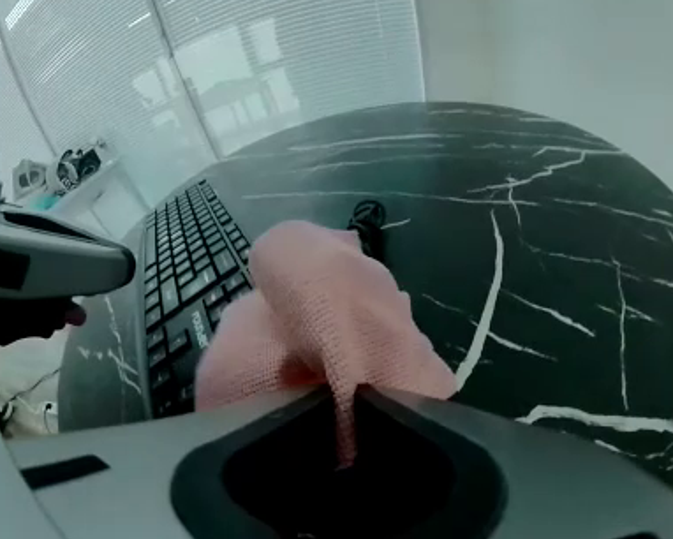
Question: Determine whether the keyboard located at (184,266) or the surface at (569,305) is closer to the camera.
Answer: The surface at (569,305).

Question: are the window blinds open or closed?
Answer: Lowered and mostly closed

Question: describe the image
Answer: A wrist or gripper camera looks over a dark marble-patterned round table where a bunched pink cloth sits right at the gripper, next to a black keyboard and a small black cable, with blinds behind.

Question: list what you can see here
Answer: A pink cloth, a black keyboard, a small bundled black cable, a dark marbled round table, window blinds, some clutter in the background and grey gripper parts.

